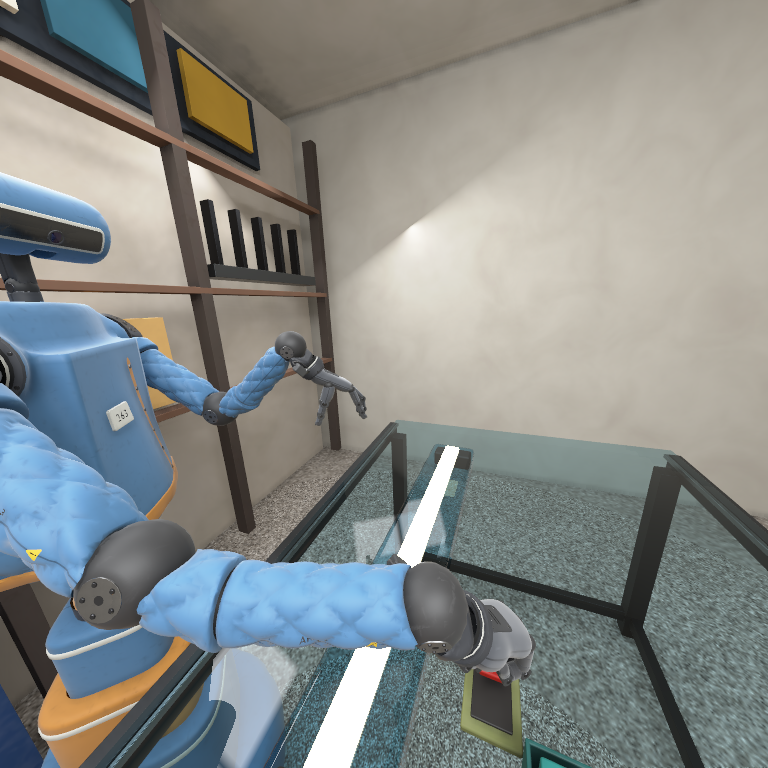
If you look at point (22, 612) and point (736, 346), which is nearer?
point (22, 612)

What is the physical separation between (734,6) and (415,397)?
8.603ft

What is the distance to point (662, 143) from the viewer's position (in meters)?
1.56

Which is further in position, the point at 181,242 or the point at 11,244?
the point at 181,242

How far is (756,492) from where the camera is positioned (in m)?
1.81

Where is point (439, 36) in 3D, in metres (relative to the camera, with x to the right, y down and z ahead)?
(0.314, -1.966, 1.617)

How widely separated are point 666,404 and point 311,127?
3.21m

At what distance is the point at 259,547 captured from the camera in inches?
68.64

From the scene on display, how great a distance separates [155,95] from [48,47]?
0.987 ft

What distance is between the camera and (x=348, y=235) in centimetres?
232.4

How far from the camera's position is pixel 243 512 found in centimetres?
167.8

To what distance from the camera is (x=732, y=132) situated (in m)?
1.46

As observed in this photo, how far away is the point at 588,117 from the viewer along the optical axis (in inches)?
64.60

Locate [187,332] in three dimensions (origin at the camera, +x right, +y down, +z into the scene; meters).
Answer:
(-1.087, -0.285, 1.581)

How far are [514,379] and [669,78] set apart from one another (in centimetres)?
177.0

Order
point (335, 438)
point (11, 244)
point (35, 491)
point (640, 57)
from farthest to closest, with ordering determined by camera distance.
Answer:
point (335, 438) → point (640, 57) → point (11, 244) → point (35, 491)

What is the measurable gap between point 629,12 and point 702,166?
879mm

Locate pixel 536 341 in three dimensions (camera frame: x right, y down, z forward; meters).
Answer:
(1.084, -0.302, 2.032)

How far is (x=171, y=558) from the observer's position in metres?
0.28

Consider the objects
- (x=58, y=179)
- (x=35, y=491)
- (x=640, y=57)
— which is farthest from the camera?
(x=640, y=57)

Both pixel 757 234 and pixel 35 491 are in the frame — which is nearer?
pixel 35 491

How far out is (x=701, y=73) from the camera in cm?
145.1
